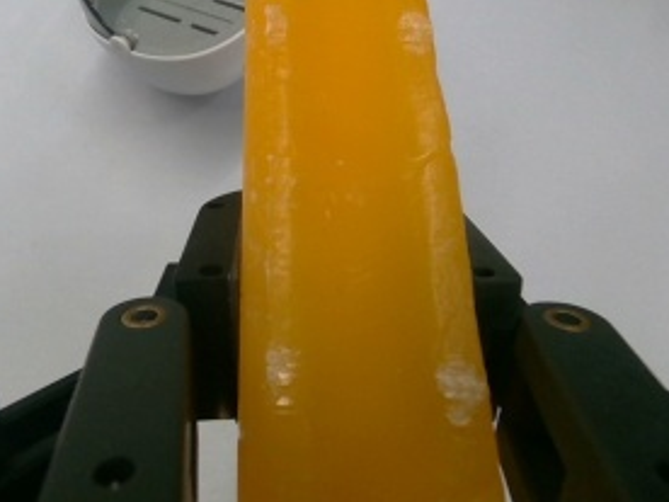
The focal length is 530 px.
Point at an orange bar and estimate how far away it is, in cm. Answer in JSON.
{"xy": [367, 449], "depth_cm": 6.8}
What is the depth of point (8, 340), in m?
0.214
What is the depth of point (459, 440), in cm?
6.9
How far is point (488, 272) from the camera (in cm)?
8.6
